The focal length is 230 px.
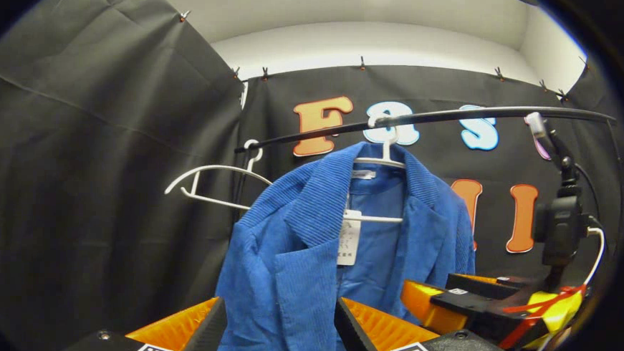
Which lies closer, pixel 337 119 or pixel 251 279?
pixel 251 279

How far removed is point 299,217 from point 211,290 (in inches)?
34.46

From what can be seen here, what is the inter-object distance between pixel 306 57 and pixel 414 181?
1823 millimetres

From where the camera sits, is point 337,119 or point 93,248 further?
point 337,119

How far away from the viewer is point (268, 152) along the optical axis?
1041mm

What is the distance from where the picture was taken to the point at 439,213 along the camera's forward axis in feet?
1.006

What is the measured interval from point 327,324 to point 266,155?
90.6 centimetres

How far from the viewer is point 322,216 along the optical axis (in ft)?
0.870

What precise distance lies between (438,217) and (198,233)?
2.761 ft

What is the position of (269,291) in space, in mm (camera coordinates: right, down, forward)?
(-46, 152, 228)

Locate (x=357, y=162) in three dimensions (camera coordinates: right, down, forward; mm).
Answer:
(70, -22, 344)

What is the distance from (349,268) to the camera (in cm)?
32.9

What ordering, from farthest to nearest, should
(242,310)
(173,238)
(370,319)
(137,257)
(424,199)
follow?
(173,238) > (137,257) > (424,199) > (242,310) > (370,319)

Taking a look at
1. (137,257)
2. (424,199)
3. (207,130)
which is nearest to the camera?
(424,199)

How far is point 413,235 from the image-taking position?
0.290 meters

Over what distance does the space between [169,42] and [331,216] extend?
893mm

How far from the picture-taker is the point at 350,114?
37.73 inches

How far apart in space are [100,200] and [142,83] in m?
0.426

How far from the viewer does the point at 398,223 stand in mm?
329

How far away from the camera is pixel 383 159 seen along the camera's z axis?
339 mm

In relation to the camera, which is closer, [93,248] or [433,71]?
[93,248]

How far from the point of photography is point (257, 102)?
1154 mm

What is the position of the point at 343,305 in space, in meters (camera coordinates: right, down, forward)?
(0.025, 0.100, 0.133)
